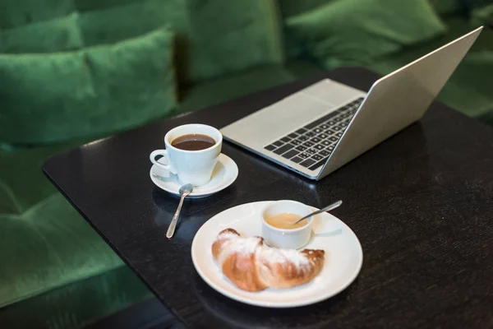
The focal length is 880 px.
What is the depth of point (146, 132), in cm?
148.9
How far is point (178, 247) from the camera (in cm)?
120.6
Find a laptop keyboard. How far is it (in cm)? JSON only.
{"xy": [315, 138], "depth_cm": 145.7}
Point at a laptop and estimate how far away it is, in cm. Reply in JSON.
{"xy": [346, 113], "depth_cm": 153.9}
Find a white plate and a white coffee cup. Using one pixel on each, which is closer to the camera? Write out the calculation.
White plate: at (290, 297), depth ≈ 112.4 cm
White coffee cup: at (190, 159), depth ≈ 128.1 cm
Depths: 112.4 < 128.1
Closer to the camera: white plate
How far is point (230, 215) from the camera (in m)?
1.25
